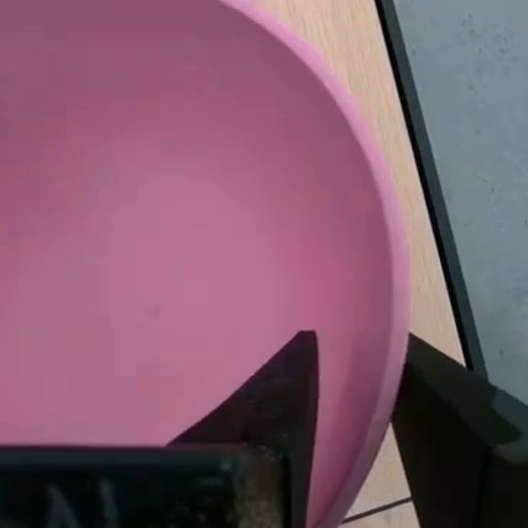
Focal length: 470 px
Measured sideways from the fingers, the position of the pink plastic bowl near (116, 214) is 6.9 centimetres to the left.
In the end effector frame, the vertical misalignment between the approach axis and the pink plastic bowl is 1.9 centimetres up.
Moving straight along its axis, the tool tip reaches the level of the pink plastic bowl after 5.0 centimetres.
